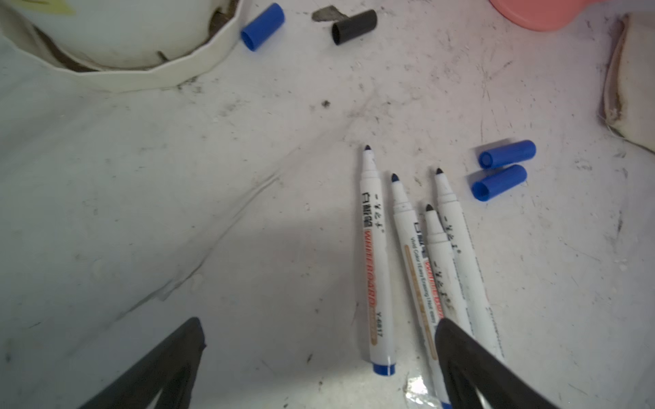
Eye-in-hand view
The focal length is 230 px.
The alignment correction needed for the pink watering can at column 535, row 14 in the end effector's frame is 188 millimetres to the right and 133 millimetres up.
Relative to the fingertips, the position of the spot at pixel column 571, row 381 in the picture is lower.
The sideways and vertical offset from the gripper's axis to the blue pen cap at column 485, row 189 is 114 millimetres to the right and 24 millimetres up.
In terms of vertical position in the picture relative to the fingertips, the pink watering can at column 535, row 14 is further up.
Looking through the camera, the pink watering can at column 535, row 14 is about 198 millimetres away.
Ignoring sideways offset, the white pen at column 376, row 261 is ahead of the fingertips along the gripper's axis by 44 millimetres.
